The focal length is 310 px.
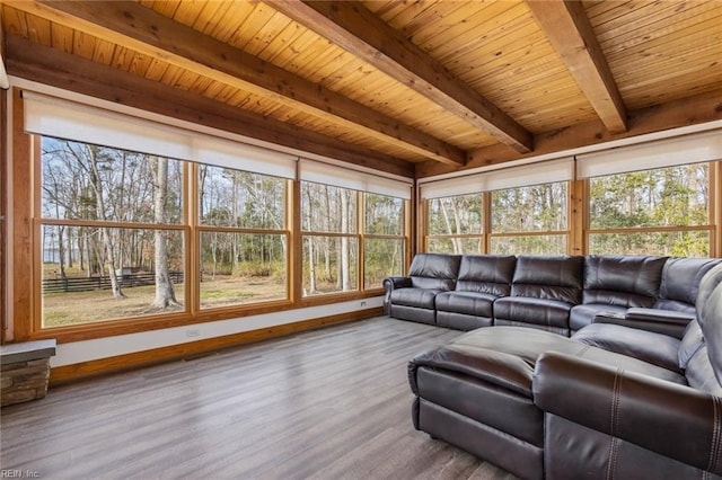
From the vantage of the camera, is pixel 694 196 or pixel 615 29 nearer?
pixel 615 29

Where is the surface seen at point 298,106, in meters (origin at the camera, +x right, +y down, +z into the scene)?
(-0.60, -1.29, 3.01)

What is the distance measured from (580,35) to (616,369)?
205 centimetres

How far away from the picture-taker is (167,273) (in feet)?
10.6

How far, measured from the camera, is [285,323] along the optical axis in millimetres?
3963

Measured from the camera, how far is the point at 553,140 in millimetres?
4301

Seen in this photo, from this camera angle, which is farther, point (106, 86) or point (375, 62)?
point (106, 86)

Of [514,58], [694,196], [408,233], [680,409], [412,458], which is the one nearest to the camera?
[680,409]

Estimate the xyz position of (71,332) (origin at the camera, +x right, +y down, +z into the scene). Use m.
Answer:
(-2.40, 0.77, 2.59)

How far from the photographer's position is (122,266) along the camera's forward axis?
9.74 ft

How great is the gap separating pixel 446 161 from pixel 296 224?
2.55 meters

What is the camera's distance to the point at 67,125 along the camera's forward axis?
2.58m

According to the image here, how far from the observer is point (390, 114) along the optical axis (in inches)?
148

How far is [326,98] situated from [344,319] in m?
3.01

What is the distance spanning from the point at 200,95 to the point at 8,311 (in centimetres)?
245

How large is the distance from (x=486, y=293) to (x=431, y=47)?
3.13 meters

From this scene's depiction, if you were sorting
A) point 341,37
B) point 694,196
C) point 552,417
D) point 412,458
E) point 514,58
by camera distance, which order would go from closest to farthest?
1. point 552,417
2. point 412,458
3. point 341,37
4. point 514,58
5. point 694,196

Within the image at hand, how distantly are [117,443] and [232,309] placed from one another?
1826 millimetres

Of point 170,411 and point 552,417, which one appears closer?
point 552,417

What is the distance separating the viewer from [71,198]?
273 cm

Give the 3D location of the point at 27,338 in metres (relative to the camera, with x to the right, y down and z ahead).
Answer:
(-2.58, 0.76, 2.42)

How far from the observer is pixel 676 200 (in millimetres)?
3592

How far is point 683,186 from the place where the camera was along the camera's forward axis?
11.7ft
